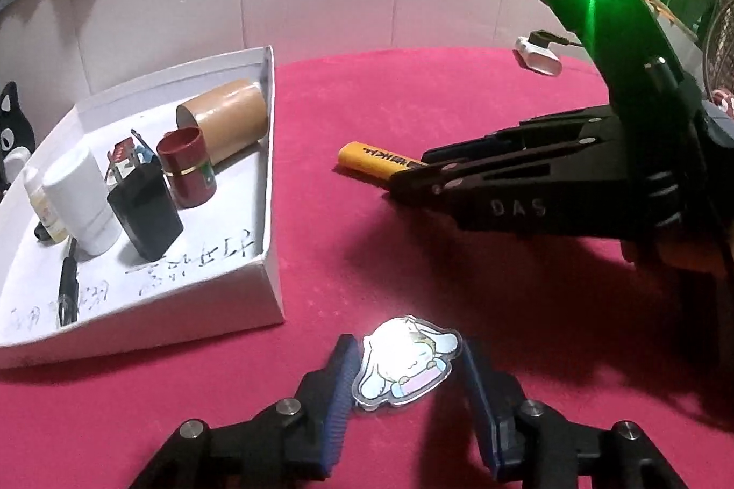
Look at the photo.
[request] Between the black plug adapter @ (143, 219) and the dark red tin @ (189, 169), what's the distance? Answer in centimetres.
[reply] 4.1 cm
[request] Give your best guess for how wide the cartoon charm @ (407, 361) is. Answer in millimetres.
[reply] 30 mm
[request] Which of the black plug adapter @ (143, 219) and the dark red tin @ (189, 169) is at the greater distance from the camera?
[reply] The dark red tin
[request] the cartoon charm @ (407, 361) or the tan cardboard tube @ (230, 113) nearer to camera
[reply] The cartoon charm
